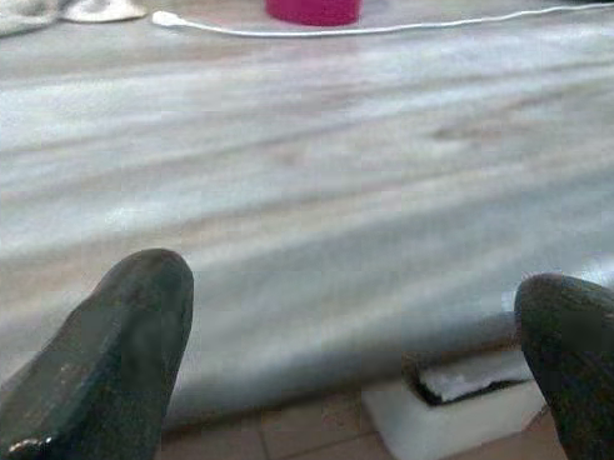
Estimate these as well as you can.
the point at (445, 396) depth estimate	29 inches.
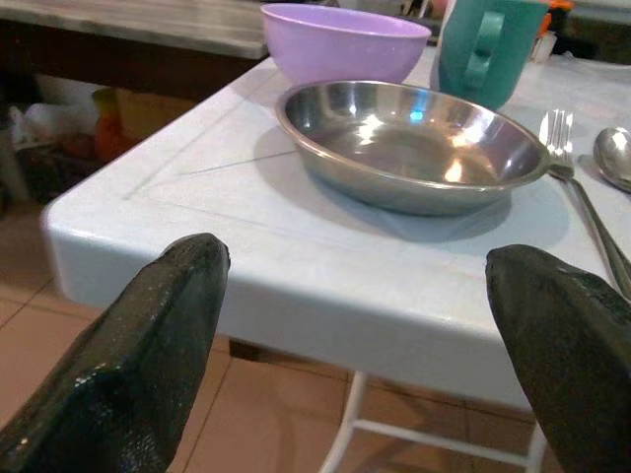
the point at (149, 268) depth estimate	3 inches.
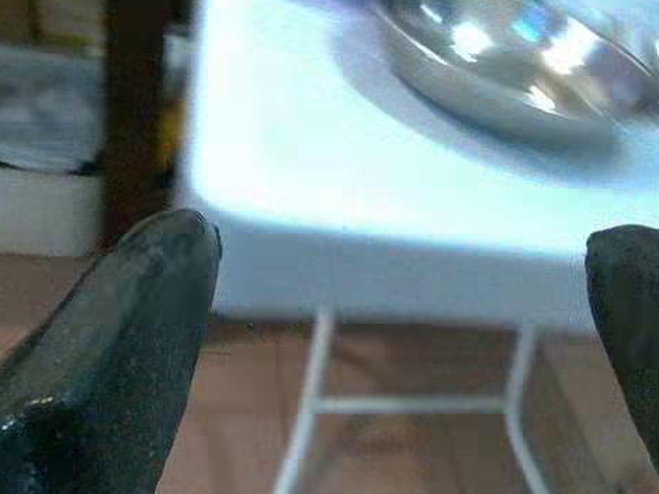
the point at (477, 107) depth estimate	10 inches.
